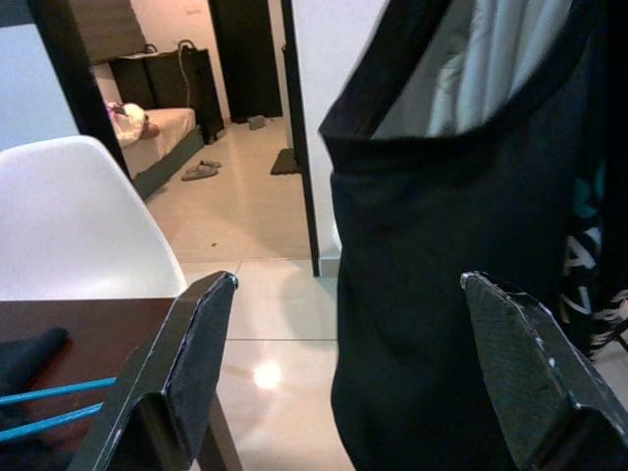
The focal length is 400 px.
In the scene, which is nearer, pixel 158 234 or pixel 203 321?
pixel 203 321

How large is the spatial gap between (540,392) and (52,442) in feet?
1.173

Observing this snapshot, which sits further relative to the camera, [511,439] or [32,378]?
[32,378]

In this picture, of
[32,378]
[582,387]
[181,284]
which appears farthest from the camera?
[181,284]

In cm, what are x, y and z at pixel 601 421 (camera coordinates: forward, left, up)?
(6.4, -4.6, -3.1)

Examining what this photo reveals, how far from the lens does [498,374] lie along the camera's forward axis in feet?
0.296

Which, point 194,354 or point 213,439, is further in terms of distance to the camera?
point 213,439

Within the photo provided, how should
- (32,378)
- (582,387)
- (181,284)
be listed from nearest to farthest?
(582,387) → (32,378) → (181,284)

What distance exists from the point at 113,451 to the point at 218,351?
1.36 inches

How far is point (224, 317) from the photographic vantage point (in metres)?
0.101

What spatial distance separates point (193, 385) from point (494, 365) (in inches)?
2.66

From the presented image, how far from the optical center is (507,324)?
8.7 cm

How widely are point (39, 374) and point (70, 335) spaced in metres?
0.060

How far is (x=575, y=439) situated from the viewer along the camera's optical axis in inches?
2.67

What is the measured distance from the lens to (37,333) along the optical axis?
447 millimetres

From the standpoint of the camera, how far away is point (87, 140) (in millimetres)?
833

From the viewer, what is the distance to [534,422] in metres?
0.075

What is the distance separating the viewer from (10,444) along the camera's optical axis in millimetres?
297

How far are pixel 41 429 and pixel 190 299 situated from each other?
30.1 cm

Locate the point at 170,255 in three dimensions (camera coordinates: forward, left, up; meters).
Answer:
(0.876, 0.323, -0.050)

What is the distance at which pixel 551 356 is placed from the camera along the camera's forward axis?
7.4 centimetres

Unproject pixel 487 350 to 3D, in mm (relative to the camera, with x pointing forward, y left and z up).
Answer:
(97, -42, -29)
